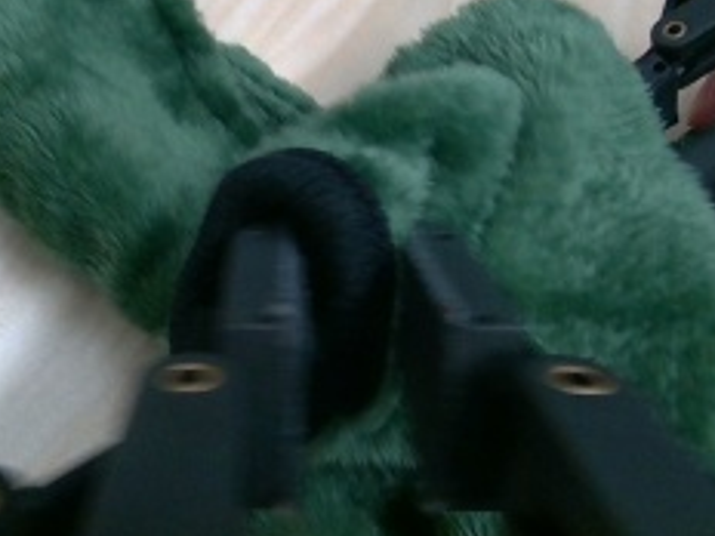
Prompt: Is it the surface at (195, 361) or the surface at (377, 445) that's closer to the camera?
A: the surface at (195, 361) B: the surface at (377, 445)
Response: A: the surface at (195, 361)

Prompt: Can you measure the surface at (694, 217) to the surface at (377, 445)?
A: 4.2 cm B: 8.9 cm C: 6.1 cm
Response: C: 6.1 cm

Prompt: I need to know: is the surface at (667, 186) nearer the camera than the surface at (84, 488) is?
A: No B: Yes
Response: A: No

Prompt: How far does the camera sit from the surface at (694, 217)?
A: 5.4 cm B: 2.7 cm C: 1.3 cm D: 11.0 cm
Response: D: 11.0 cm

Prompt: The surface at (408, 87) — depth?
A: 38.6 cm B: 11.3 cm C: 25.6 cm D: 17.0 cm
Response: B: 11.3 cm

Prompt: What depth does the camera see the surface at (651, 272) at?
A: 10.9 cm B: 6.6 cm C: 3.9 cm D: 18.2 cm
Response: A: 10.9 cm

